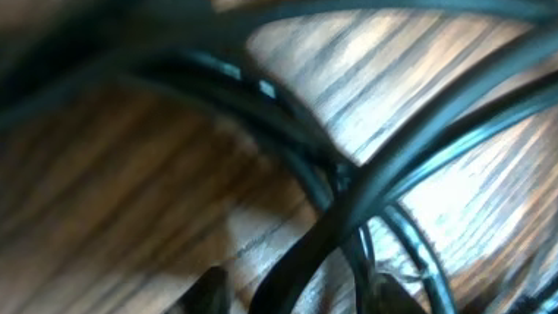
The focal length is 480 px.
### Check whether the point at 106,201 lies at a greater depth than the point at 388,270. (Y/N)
N

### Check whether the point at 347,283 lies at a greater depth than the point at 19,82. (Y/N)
Y

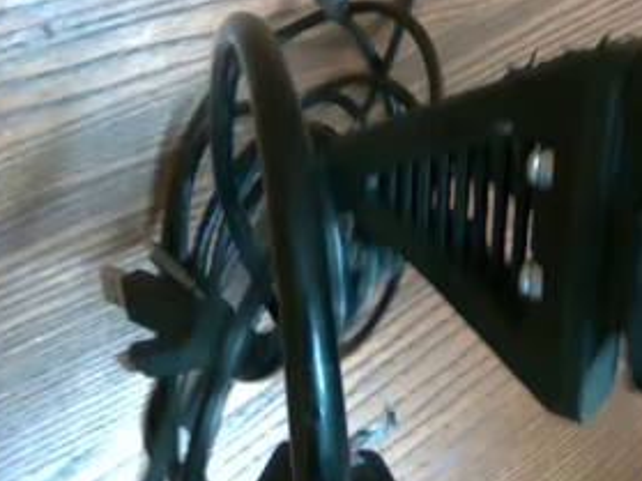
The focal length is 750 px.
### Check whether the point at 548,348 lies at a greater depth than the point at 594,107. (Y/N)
Y

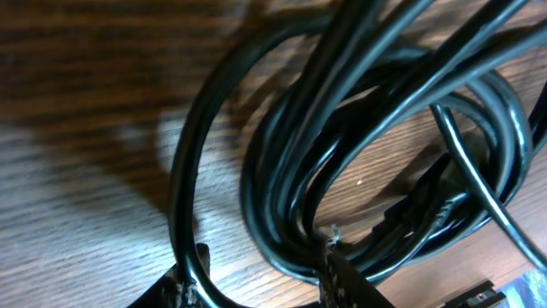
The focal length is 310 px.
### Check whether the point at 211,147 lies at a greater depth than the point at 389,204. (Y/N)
N

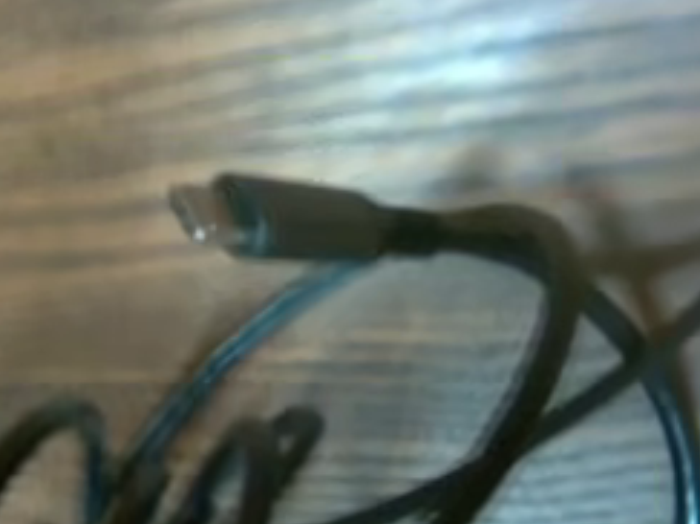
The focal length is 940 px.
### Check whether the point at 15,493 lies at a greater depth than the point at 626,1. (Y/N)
Y

